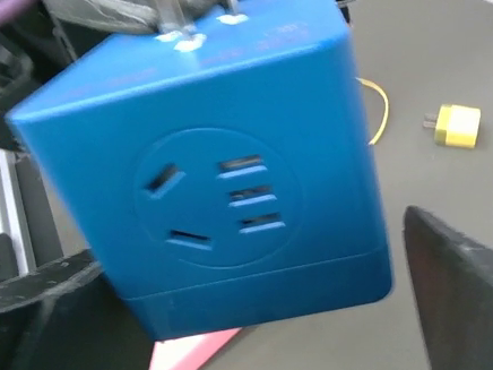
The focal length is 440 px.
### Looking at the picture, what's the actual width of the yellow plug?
2 inches

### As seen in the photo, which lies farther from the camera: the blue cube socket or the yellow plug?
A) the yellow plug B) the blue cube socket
A) the yellow plug

